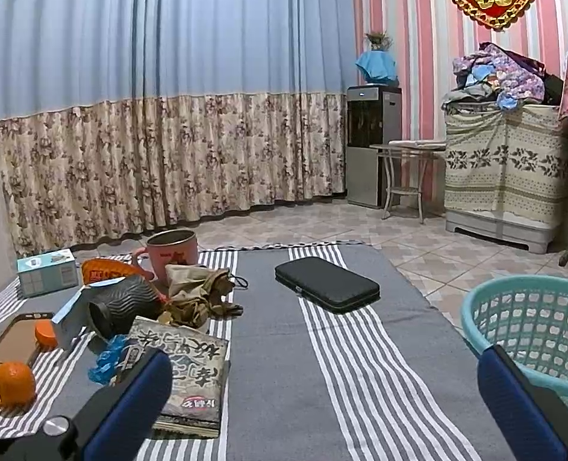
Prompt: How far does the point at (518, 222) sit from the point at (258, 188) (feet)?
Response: 6.4

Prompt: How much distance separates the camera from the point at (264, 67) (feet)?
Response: 9.0

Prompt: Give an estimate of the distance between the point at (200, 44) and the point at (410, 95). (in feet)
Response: 5.7

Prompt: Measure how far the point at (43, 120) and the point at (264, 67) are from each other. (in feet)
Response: 5.6

